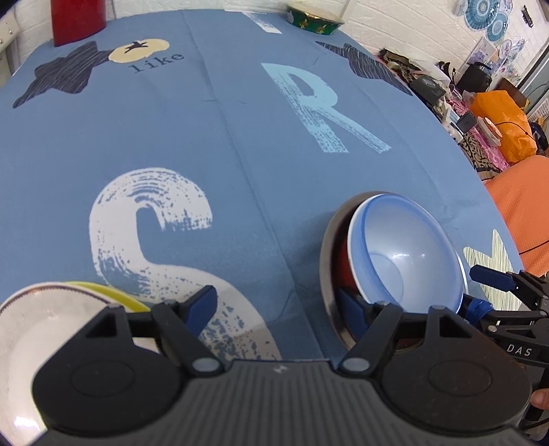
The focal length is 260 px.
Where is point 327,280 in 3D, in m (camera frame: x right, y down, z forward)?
(0.025, 0.030, 0.142)

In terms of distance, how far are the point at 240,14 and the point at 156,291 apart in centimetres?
66.3

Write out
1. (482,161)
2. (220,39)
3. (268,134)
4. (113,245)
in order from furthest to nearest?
1. (482,161)
2. (220,39)
3. (268,134)
4. (113,245)

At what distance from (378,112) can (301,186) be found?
229 millimetres

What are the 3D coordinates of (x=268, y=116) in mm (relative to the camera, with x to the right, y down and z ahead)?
(-17, -126, 270)

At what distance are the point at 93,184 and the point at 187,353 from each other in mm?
191

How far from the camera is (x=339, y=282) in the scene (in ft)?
0.459

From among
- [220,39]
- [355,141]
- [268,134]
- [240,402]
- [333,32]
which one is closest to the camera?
[240,402]

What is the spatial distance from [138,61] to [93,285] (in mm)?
335

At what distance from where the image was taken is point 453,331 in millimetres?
73

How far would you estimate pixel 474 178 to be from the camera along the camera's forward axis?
369 millimetres

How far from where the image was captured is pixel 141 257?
0.162 m

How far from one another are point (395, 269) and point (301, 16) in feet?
2.024

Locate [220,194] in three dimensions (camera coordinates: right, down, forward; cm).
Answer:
(-5.2, -2.7, 20.5)

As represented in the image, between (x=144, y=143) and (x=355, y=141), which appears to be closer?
(x=144, y=143)

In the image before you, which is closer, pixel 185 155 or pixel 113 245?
pixel 113 245

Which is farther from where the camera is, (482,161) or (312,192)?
(482,161)

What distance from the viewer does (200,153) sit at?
21.9cm

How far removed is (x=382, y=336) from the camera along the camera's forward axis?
7.3 cm

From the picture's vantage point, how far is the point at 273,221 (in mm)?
207

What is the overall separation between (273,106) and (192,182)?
148mm

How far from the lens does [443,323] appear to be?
79 millimetres

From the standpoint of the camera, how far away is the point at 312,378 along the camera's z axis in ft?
0.178
